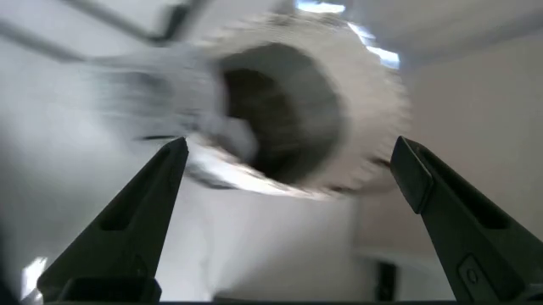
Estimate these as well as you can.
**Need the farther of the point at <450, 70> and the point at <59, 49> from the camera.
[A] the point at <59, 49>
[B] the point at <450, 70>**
[B] the point at <450, 70>

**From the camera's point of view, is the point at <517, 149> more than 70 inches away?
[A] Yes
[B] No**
[B] No

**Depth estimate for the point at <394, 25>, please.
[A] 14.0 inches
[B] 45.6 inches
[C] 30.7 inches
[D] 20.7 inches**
[B] 45.6 inches

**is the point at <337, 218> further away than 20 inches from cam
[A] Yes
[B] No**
[A] Yes

